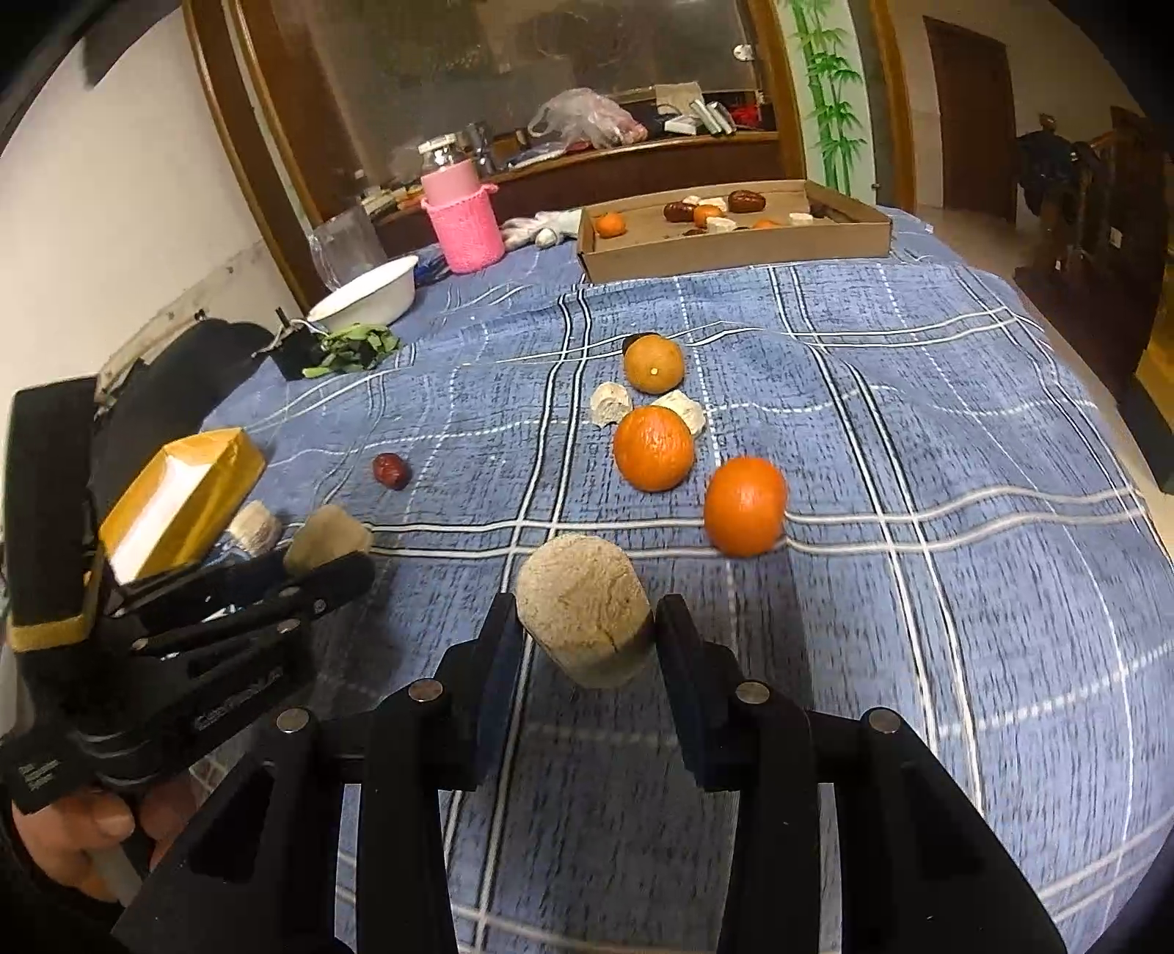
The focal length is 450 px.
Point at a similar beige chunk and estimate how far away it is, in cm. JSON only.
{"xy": [584, 617], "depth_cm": 10.6}
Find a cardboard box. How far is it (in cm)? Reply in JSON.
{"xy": [734, 243], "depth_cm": 32.5}
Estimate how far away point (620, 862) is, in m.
0.096
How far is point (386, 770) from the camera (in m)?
0.053
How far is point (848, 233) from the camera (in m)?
0.305
